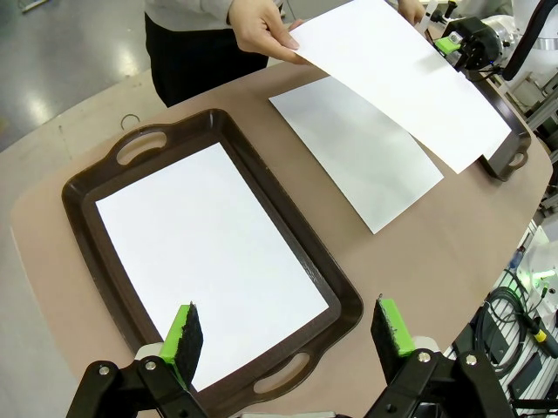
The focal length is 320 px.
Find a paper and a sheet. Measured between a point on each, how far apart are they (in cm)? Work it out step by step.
Paper: pixel (194, 239), depth ≈ 42.1 cm
Sheet: pixel (377, 165), depth ≈ 52.8 cm
Difference in the image plane ≈ 31.1 cm
Depth difference = 52.8 - 42.1 = 10.7 cm
Total distance = sqrt(difference in the image plane^2 + depth difference^2) = sqrt(31.1^2 + 10.7^2) = 32.9 cm
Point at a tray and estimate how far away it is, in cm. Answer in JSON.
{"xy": [190, 135], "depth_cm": 47.5}
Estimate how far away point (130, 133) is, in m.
0.43
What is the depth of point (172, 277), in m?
0.40
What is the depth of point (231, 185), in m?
0.46
